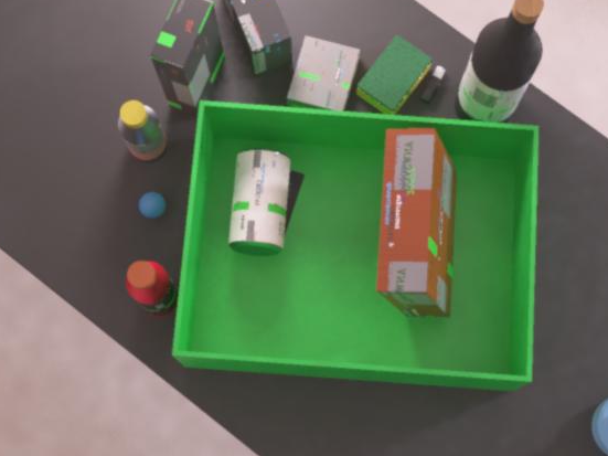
- The box at (189, 53) and point (544, 89): which of them is farther from the lens?
- For the box at (189, 53) versus point (544, 89), the deeper object is point (544, 89).
- how far away is the plug at (432, 85) from the box at (189, 53)
- The distance separating the box at (189, 53) and the plug at (432, 85) is roughly 33 cm.
- Need depth of the plug at (432, 85) from the camera.
- Along the camera's viewing axis, the plug at (432, 85) is 136 cm out.
